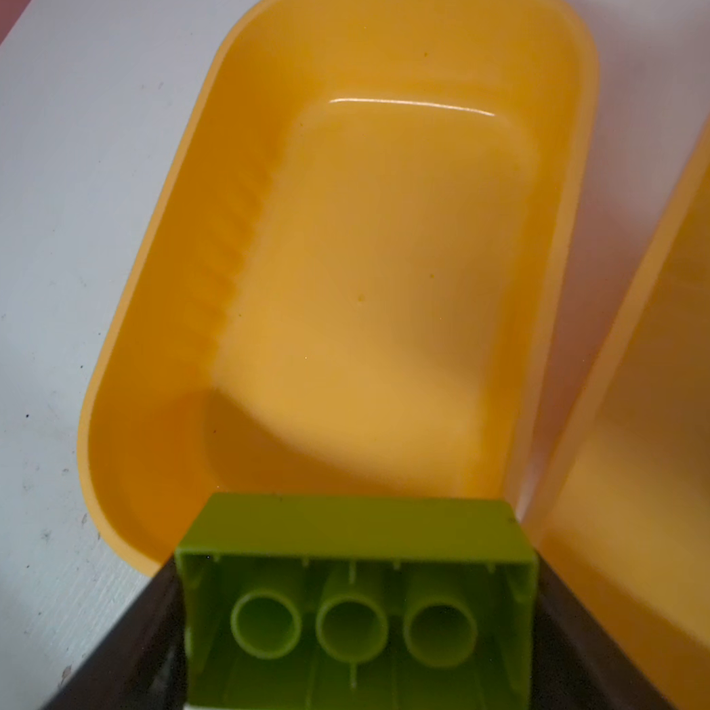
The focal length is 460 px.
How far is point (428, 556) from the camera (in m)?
0.08
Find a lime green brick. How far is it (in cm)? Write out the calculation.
Position in the image: (356, 545)
Edge pixels: (185, 603), (533, 613)
Size in the image = √((533 − 185)² + (613 − 603)²) = 348 px
Physical size ≈ 6.2 cm
Distance from the camera = focal length × physical size / size in the image = 460 × 6.2 / 348 = 8.2 cm
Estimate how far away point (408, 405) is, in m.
0.21
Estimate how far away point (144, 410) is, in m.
0.20
